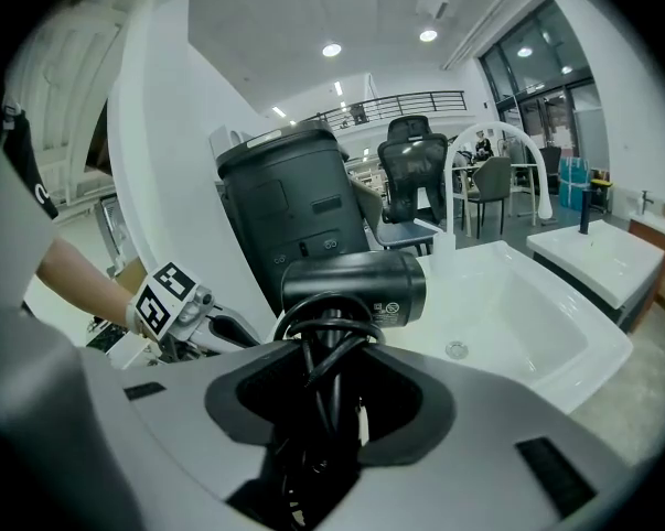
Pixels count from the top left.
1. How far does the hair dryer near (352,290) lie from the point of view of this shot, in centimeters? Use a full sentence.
Judging by eye, the hair dryer near (352,290) is 11.4 cm from the camera.
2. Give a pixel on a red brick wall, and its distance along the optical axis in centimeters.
I'd need a view that shows the red brick wall, and this one doesn't.
